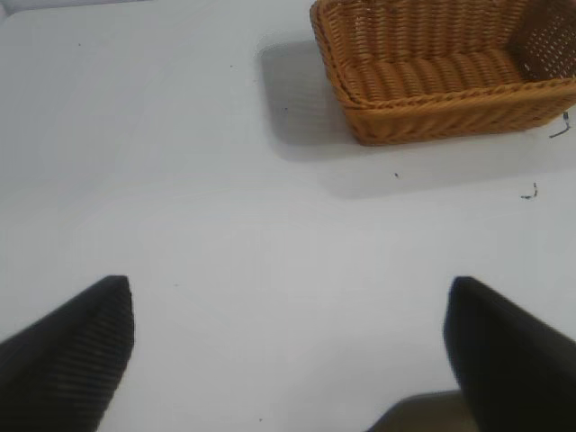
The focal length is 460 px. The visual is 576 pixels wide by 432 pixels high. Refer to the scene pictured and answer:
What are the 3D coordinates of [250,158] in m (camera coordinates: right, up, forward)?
(-0.041, 0.043, 0.442)

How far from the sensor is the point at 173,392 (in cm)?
31.8

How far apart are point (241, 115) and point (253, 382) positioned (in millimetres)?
267

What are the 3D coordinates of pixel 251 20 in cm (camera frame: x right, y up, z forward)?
(-5.2, 22.6, 57.5)

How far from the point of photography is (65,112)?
0.48m

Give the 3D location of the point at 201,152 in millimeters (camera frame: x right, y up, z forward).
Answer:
(-89, 50, 448)

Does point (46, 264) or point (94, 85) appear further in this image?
point (94, 85)

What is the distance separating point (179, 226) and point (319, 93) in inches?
8.29

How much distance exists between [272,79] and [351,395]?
1.105 ft

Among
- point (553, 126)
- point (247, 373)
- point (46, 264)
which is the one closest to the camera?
point (247, 373)

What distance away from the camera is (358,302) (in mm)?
354

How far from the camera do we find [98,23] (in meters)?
0.57

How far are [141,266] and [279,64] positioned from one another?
27.8cm

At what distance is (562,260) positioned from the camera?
1.235 feet

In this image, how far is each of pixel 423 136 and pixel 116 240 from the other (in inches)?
11.43

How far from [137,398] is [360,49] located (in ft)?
1.29

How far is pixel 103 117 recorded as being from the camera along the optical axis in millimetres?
479

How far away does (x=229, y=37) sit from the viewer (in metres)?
0.56

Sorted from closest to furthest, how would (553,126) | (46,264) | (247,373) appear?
(247,373)
(46,264)
(553,126)

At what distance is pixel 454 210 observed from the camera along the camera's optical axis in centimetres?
40.5

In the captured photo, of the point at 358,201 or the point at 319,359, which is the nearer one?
the point at 319,359

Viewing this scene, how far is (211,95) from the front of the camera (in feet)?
1.63
